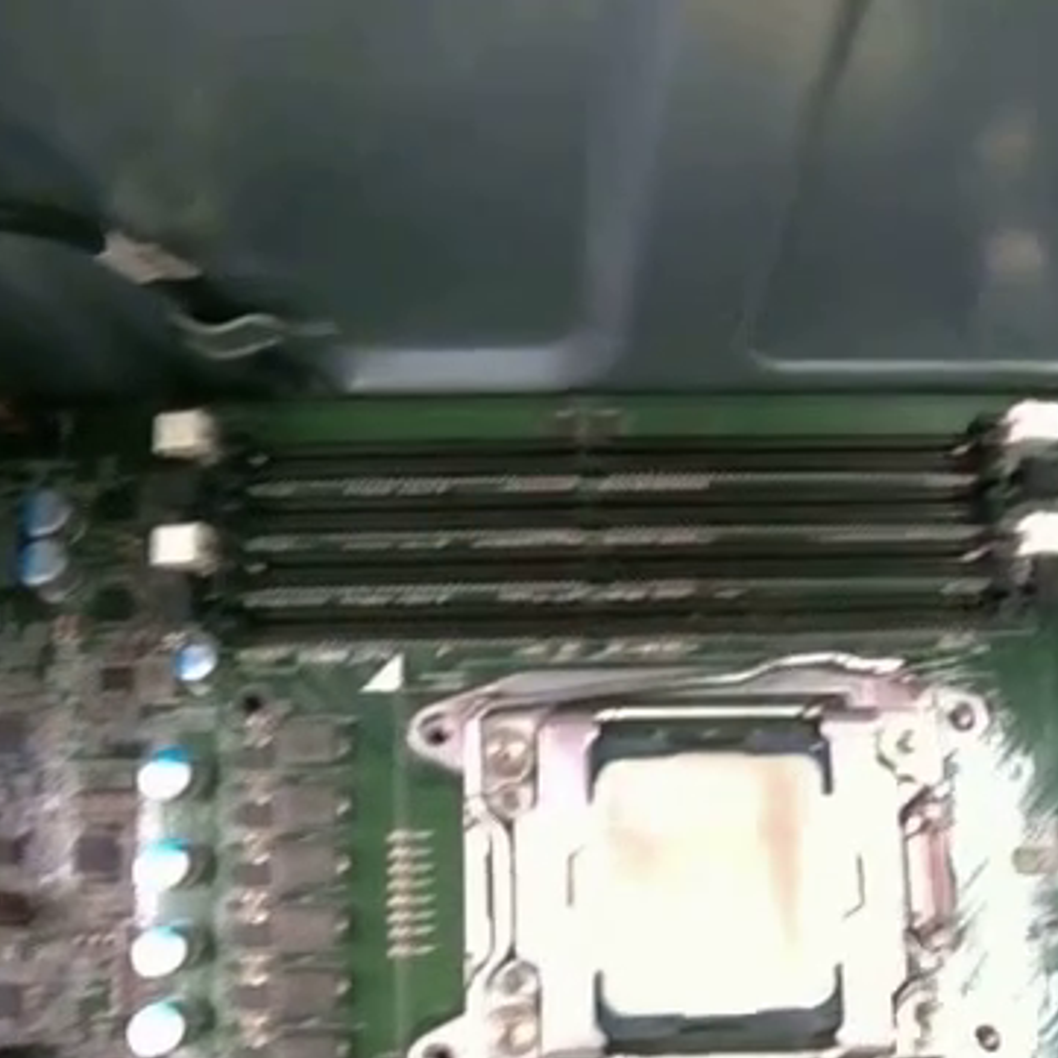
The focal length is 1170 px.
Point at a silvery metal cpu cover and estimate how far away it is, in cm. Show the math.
Position in the image: (701, 696)
Edge pixels: (464, 882), (953, 882)
Span in the image = 953 - 464 = 489 px
Actual span ≈ 8.4 cm
Distance = focal length × actual span / span in the image = 1170 × 8.4 / 489 = 20.1 cm
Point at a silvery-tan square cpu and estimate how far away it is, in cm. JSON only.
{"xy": [704, 889], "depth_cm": 19.5}
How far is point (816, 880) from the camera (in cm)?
19.7
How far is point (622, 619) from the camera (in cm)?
20.9
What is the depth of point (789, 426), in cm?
21.7
